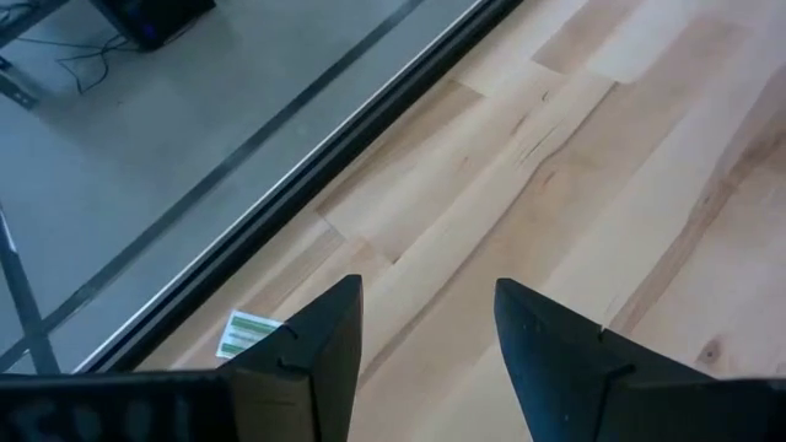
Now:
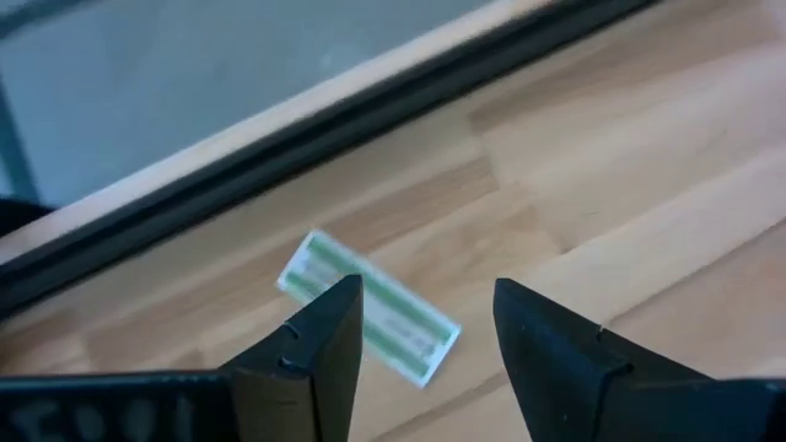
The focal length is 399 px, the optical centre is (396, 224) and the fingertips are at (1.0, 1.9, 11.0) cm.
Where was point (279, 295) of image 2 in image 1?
[219, 363]
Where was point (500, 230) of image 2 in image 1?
[351, 264]
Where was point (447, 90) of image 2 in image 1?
[300, 199]
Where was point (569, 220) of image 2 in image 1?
[393, 241]
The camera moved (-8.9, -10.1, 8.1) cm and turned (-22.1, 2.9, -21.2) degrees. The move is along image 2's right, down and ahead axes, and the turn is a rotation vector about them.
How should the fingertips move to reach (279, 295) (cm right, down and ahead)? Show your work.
In image 1: (219, 363)
Lens distortion: small
Without the rotation = (219, 363) rotated by (22.1, -2.9, 21.2) degrees = (189, 133)
Parallax in y = 133 - 295 = -162 px
Pixels from centre = 133 - 224 = -91 px
Depth = (focal length * move down - pixels from centre * move ahead) / parallax = (399 * (-10.1) - (-91) * 8.1) / (-162) = (-4029.9 - (-737.1)) / (-162) = -3292.8 / (-162) = 20.3 cm
Right of the camera = (x - centre x) * depth / focal length = (279 - 396) * 20.3 / 399 = -6.0 cm
Down from the camera = (y - centre y) * depth / focal length = (295 - 224) * 20.3 / 399 = 3.6 cm
Offset = (right, down, depth) - fingertips = (-6.0, 3.6, 20.3) - (1.0, 1.9, 11.0) = (-7.0, 1.7, 9.3) cm
Between the fingers? no
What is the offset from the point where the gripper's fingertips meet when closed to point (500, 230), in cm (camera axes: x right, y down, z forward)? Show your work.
In image 1: (351, 264)
Lens distortion: small
Without the rotation = (351, 264) rotated by (22.1, -2.9, 21.2) degrees = (346, 86)
Parallax in x = 346 - 500 = -154 px
Pixels from centre = 346 - 396 = -50 px
Depth = (focal length * move right - pixels from centre * move ahead) / parallax = (399 * (-8.9) - (-50) * 8.1) / (-154) = (-3551.1 - (-405)) / (-154) = -3146.1 / (-154) = 20.4 cm
Right of the camera = (x - centre x) * depth / focal length = (500 - 396) * 20.4 / 399 = 5.3 cm
Down from the camera = (y - centre y) * depth / focal length = (230 - 224) * 20.4 / 399 = 0.3 cm
Offset = (right, down, depth) - fingertips = (5.3, 0.3, 20.4) - (1.0, 1.9, 11.0) = (4.3, -1.6, 9.4) cm
Between the fingers? no
